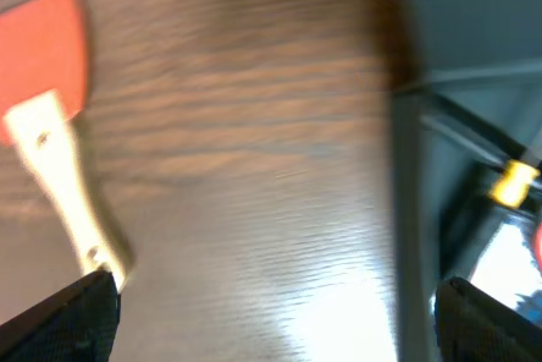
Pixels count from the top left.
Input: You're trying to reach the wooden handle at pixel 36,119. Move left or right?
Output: Left
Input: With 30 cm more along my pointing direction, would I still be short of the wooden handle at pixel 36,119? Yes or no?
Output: No
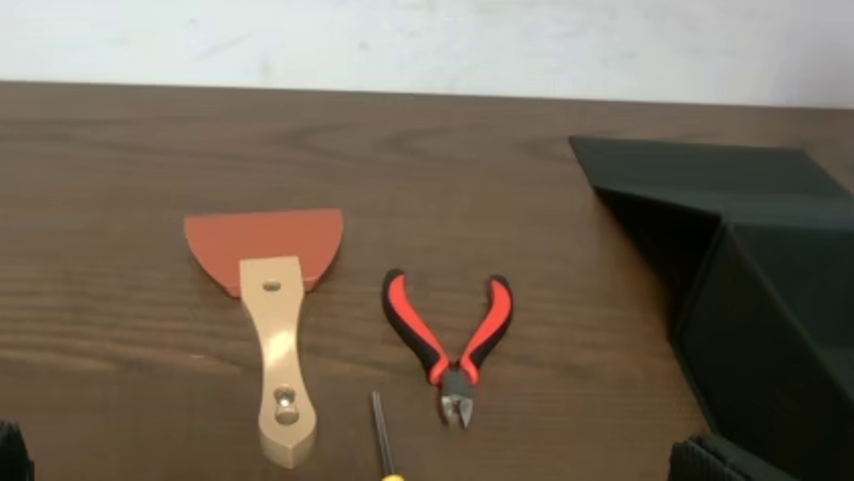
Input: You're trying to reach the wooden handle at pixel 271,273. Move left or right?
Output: Left
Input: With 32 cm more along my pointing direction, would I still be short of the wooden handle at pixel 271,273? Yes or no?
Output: No
